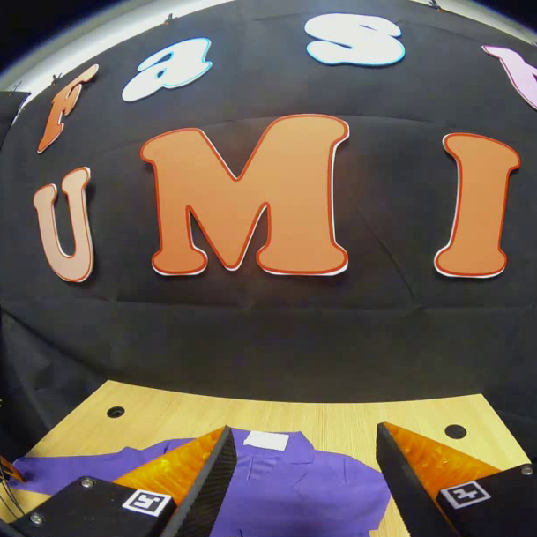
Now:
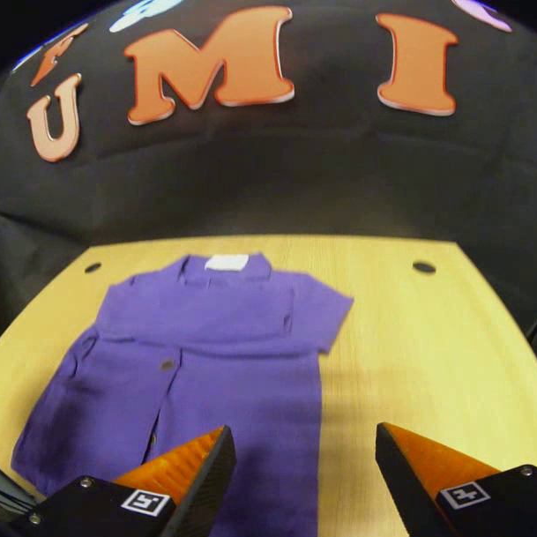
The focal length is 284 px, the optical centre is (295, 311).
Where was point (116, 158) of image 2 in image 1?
[139, 306]
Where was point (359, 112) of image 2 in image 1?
[411, 284]
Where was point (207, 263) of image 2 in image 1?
[246, 438]
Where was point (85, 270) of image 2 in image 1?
[108, 412]
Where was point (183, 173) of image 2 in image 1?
[217, 338]
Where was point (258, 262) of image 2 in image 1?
[299, 442]
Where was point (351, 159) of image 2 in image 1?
[395, 335]
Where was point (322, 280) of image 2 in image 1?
[363, 462]
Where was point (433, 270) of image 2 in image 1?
[463, 432]
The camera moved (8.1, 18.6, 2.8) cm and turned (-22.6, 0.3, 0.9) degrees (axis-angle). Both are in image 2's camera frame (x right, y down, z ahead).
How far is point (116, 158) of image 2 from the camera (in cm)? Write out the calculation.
Same point in image 1: (139, 306)
Lens distortion: too large to triangulate
Estimated depth ~ 45.6 cm
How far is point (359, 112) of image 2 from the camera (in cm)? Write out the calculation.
Same point in image 1: (411, 284)
Lens distortion: too large to triangulate
Estimated depth ~ 38.6 cm
